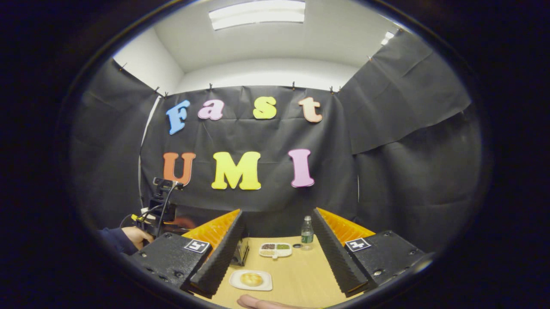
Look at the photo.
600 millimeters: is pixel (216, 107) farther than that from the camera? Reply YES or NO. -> YES
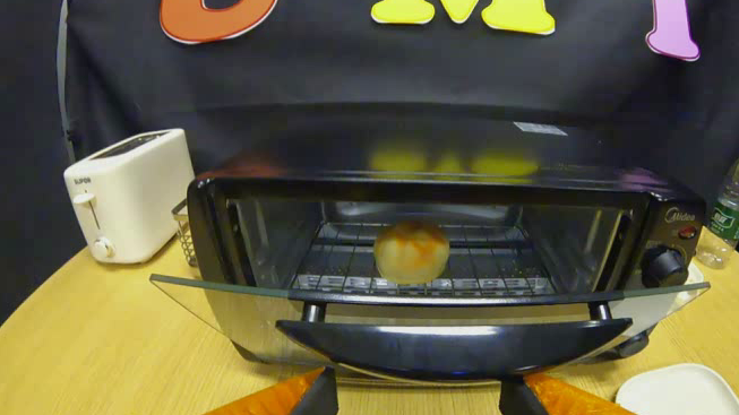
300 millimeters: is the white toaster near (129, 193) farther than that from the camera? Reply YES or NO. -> YES
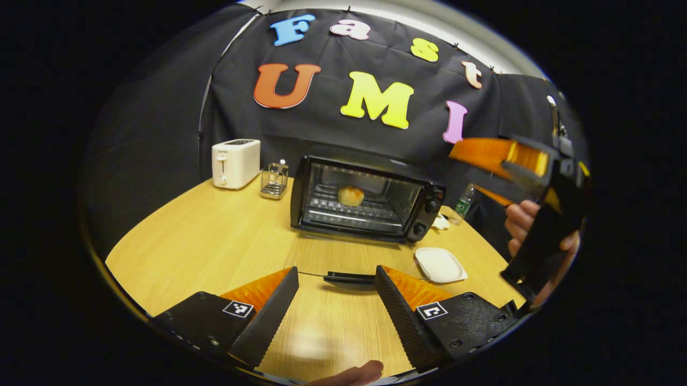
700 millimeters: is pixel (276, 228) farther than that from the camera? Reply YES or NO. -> NO
